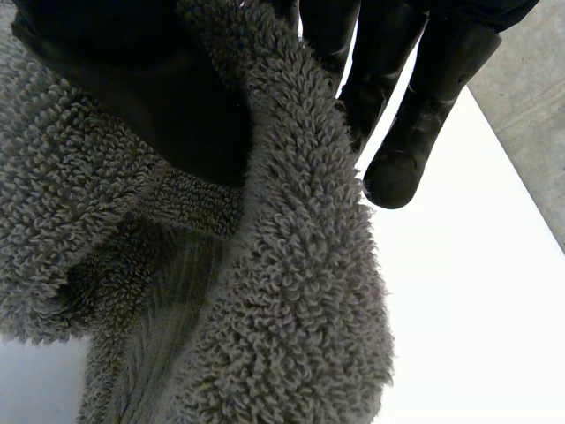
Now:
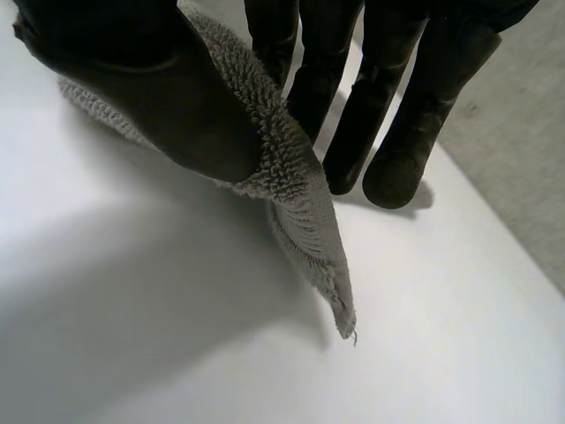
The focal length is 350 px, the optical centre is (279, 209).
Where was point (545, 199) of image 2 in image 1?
out of view
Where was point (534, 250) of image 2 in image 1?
out of view
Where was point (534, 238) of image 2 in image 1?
out of view
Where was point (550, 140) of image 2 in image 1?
out of view
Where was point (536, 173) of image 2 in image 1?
out of view
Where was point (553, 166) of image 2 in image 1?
out of view
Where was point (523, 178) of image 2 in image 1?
out of view
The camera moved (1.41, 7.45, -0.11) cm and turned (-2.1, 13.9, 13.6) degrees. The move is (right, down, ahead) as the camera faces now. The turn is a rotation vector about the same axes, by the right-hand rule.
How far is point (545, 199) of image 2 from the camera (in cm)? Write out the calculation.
Match in image 1: out of view, so can't triangulate
Estimated depth ≈ 53.8 cm
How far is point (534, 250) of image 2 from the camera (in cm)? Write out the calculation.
Match in image 1: out of view, so can't triangulate
Estimated depth ≈ 56.2 cm
